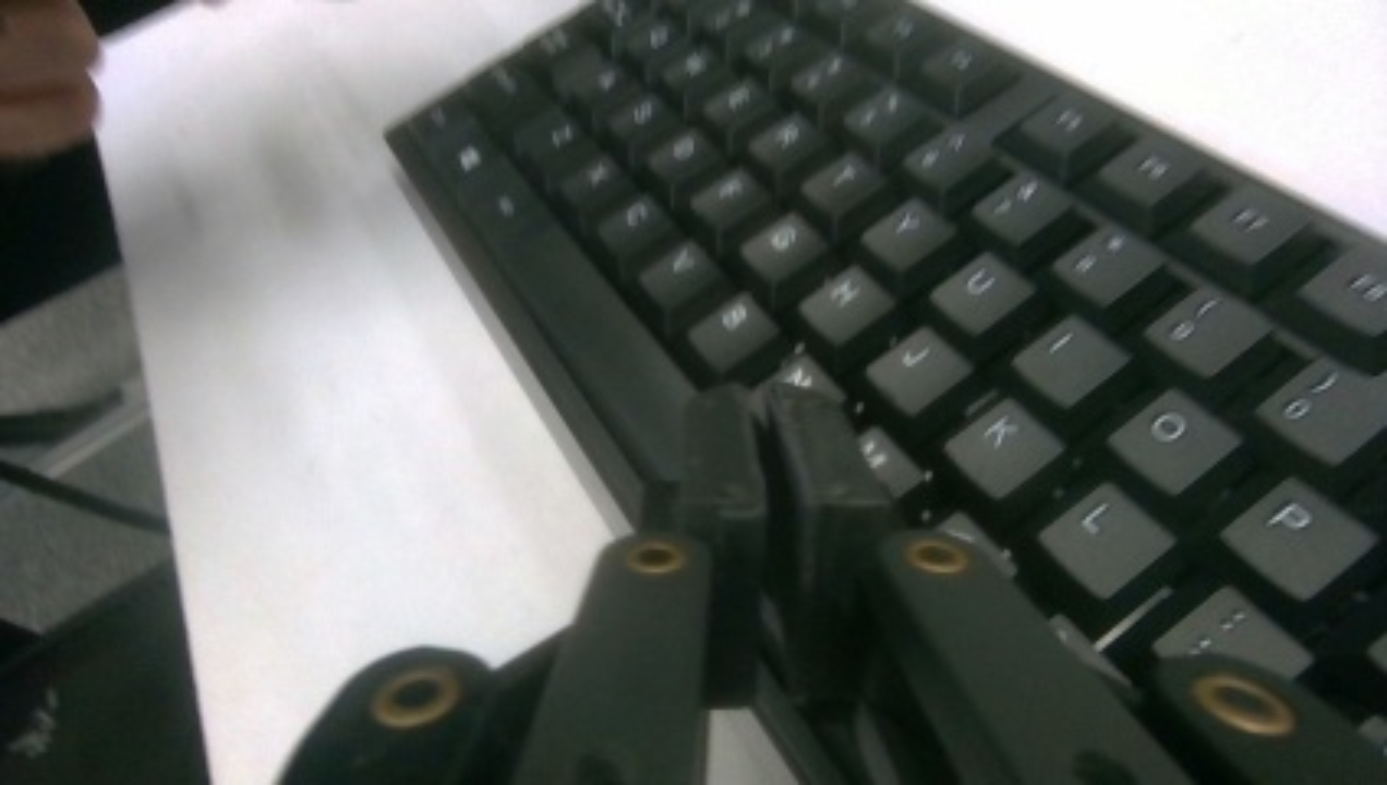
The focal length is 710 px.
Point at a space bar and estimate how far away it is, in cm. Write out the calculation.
Pixel: (629, 377)
Opposite edges: (550, 345), (618, 299)
Apparent size = √((618 − 550)² + (345 − 299)²) = 82 px
Real size ≈ 1.7 cm
Depth = focal length × real size / apparent size = 710 × 1.7 / 82 = 14.7 cm
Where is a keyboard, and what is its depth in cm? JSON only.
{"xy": [763, 194], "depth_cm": 15.0}
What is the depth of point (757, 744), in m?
0.114
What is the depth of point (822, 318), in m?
0.130
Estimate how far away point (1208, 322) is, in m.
0.112
